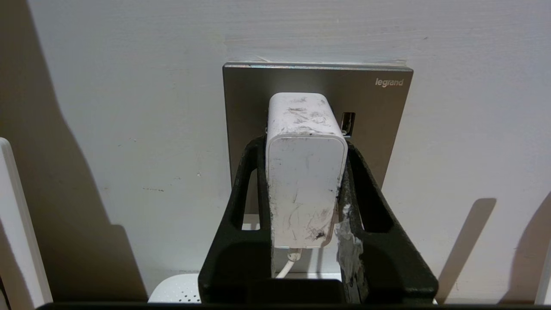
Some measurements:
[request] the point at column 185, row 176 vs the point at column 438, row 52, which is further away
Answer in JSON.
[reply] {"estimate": "point at column 185, row 176"}
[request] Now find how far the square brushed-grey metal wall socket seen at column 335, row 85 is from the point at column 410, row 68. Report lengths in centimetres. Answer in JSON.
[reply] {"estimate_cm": 3.9}
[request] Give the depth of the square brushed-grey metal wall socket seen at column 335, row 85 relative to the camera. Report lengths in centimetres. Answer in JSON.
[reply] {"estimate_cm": 13.8}
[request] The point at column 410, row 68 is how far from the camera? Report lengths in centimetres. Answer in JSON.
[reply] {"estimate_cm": 13.9}
